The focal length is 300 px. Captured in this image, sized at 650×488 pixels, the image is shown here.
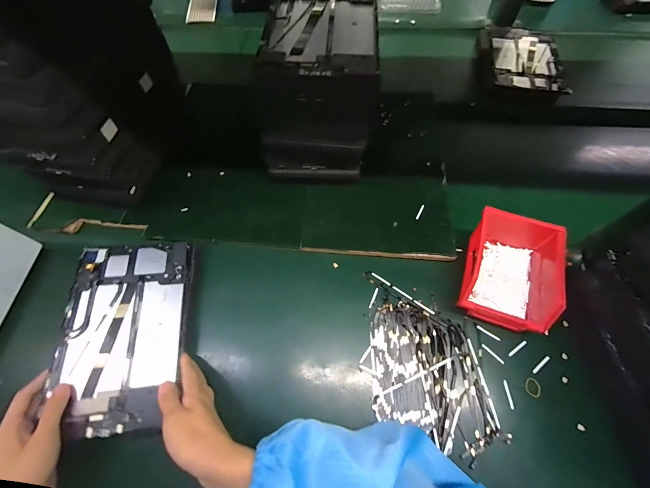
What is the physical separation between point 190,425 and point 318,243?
0.918 ft

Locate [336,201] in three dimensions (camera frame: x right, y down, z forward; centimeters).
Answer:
(2.0, -7.1, 50.0)

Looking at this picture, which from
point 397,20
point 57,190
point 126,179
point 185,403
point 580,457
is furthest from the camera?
point 397,20

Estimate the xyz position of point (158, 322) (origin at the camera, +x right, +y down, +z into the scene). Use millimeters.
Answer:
(-224, 105, 399)

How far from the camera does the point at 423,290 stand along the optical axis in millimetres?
433

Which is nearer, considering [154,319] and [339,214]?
[154,319]

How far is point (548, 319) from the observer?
1.191ft

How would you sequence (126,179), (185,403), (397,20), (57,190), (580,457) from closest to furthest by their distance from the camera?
(185,403) < (580,457) < (126,179) < (57,190) < (397,20)

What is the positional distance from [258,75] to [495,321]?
44.6 centimetres

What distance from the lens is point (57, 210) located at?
20.73 inches

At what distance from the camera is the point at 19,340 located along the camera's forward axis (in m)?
0.441

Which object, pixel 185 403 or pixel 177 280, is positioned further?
pixel 177 280

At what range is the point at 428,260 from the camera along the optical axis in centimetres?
44.7

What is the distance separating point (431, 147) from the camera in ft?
1.826

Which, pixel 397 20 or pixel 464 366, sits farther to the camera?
pixel 397 20

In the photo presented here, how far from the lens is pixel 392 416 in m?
0.359

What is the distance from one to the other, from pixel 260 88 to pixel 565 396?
54.7cm

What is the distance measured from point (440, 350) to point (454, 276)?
0.112m

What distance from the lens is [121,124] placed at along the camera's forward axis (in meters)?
0.427

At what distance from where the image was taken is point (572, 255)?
45.5 centimetres

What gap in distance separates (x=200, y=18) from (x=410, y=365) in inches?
41.45

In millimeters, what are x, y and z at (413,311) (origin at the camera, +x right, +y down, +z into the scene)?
(125, 96, 418)

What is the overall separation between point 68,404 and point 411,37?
104.1 cm
